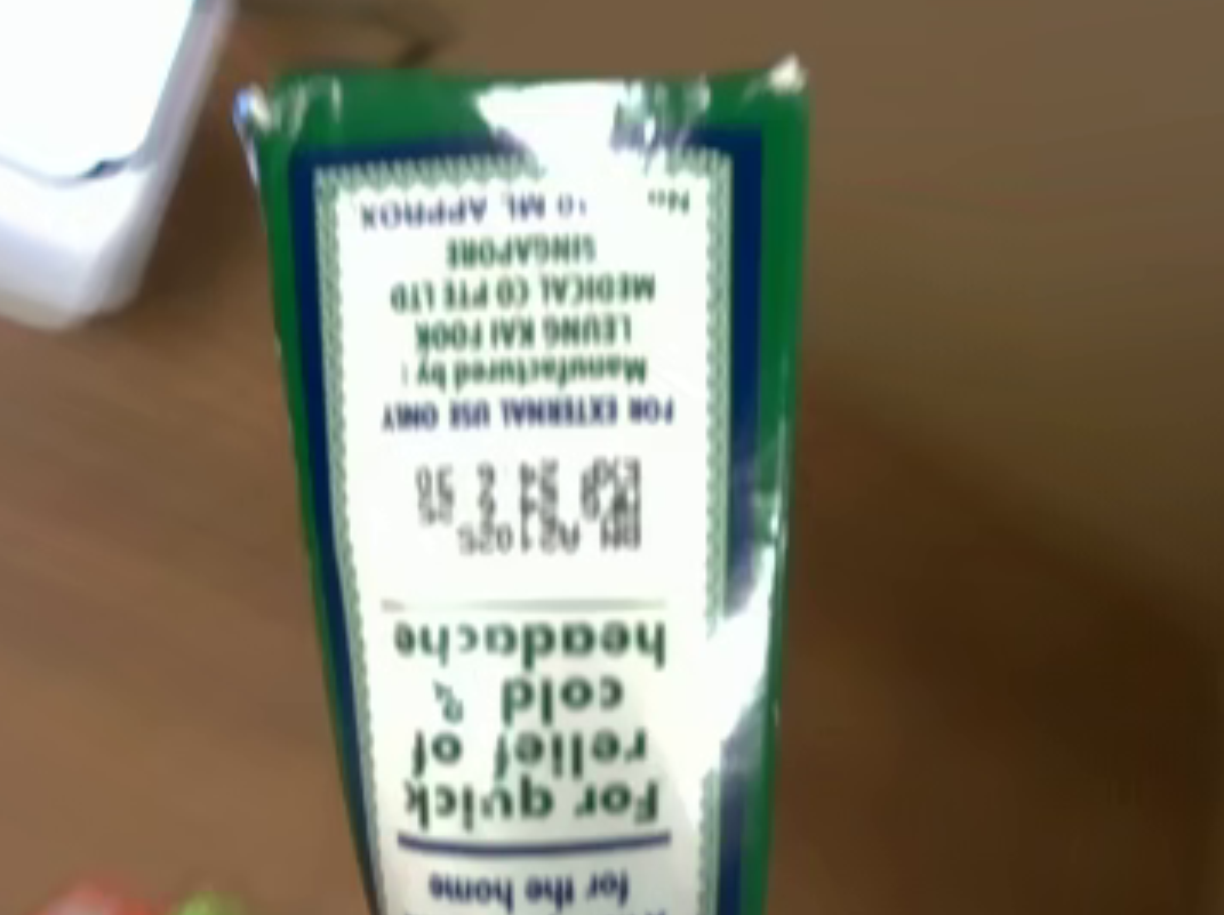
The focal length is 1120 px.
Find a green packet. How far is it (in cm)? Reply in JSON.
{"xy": [533, 227], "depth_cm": 5.9}
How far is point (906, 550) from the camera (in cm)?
63.0
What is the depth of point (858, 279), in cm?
53.0
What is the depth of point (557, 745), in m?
0.063
